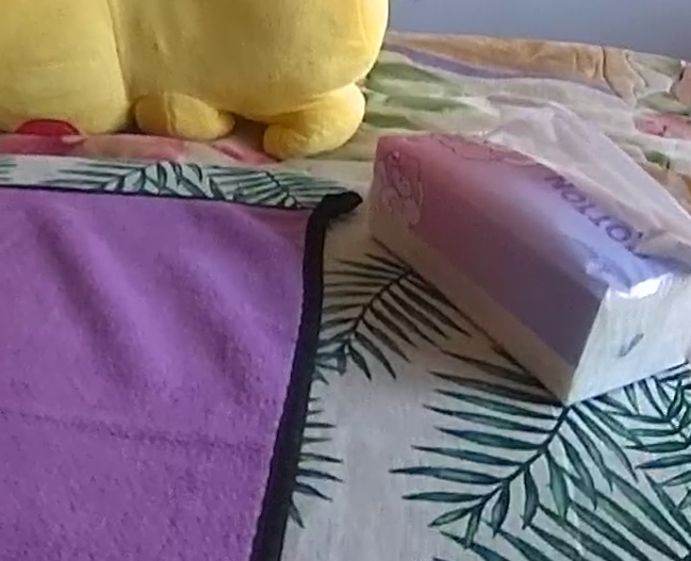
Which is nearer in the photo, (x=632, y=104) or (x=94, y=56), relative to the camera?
(x=94, y=56)

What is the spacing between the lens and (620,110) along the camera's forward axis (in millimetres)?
718

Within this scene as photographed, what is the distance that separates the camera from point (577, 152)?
344 mm

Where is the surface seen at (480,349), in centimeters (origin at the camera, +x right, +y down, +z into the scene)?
(5.8, 2.8, 33.1)

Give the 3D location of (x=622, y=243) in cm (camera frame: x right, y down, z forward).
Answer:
(11.1, -1.7, 30.3)

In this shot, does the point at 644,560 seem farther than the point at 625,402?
No

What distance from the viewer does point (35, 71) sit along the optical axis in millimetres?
516

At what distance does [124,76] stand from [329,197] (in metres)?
0.209

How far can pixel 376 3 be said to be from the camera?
54.0cm

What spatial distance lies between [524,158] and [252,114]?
0.260 m

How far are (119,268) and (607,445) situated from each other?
0.726 feet

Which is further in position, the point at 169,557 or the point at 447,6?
the point at 447,6

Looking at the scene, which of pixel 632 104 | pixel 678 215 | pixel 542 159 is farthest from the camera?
pixel 632 104

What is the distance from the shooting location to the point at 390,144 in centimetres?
37.9

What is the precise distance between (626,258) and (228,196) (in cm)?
22.7

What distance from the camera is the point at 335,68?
541 millimetres

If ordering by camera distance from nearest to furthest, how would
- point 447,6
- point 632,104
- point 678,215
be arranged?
point 678,215 → point 632,104 → point 447,6

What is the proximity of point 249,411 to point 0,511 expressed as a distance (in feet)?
0.305

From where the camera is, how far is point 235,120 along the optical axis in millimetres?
586

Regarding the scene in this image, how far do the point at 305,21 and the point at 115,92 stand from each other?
0.473 feet

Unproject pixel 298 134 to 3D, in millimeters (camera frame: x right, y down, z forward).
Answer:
(-31, -105, 562)

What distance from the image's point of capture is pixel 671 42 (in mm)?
1471

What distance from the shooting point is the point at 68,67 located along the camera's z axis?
0.521 metres
